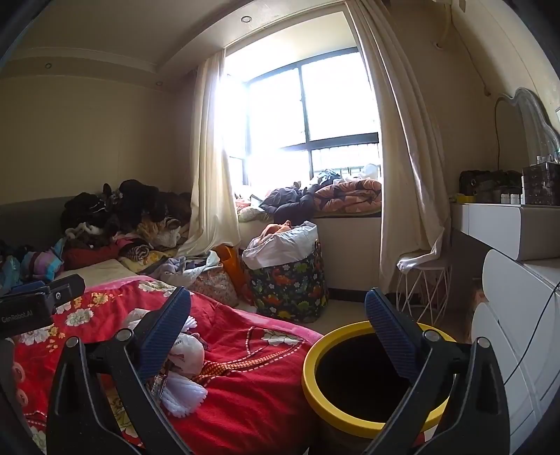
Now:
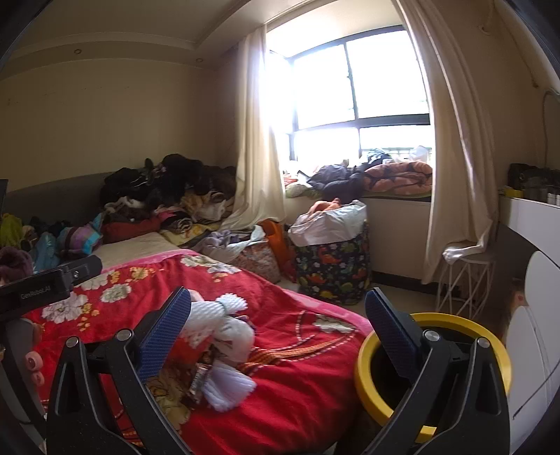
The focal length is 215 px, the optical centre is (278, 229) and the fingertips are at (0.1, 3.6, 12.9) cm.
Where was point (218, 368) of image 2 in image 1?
[173, 378]
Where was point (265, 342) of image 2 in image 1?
[217, 357]
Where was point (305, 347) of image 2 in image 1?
[254, 359]
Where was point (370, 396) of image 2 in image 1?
[318, 401]
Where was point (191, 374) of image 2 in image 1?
[150, 384]
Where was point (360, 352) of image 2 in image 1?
[304, 361]
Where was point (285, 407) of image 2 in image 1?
[238, 413]
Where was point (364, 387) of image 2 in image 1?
[311, 394]
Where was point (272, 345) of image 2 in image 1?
[224, 359]
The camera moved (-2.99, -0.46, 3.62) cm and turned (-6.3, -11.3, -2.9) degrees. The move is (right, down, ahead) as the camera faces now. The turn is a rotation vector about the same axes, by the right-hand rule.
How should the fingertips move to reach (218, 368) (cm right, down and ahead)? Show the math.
In image 1: (173, 378)
Lens distortion: too large to triangulate
Depth ≈ 22.3 cm
Right of the camera ≈ -7.6 cm
Down from the camera ≈ 17.6 cm
From the fingertips = (right, down, depth) − fingertips = (-7.6, 17.6, 22.3) − (0.1, 3.6, 12.9) = (-7.7, 14.0, 9.4) cm
If I closed now, would that point be between the fingertips? no
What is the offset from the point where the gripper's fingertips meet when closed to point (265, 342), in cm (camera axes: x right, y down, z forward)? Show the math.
In image 1: (217, 357)
Lens distortion: too large to triangulate
Depth ≈ 32.6 cm
Right of the camera ≈ -2.2 cm
Down from the camera ≈ 19.0 cm
From the fingertips = (right, down, depth) − fingertips = (-2.2, 19.0, 32.6) − (0.1, 3.6, 12.9) = (-2.3, 15.4, 19.7) cm
If I closed now, would that point be between the fingertips? no
